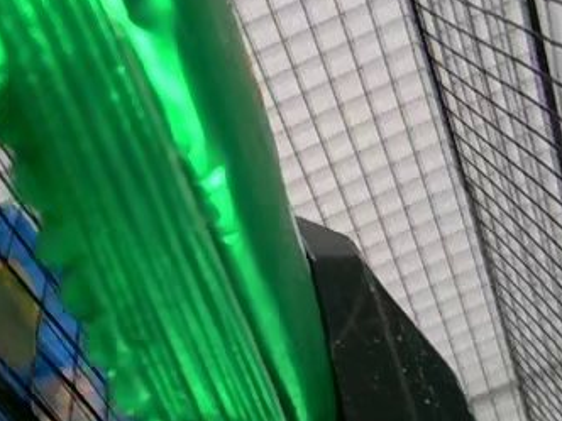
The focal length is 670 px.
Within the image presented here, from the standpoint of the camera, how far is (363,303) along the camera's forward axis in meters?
0.074

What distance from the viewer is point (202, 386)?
60mm

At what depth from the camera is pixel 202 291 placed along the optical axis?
2.29 inches

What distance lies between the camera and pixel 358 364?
0.067 m

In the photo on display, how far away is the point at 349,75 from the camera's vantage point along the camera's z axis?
62.9cm

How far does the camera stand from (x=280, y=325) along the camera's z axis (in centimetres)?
6.0

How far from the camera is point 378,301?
2.99 inches

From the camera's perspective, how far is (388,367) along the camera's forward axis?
0.068 m

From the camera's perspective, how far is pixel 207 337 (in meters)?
0.059
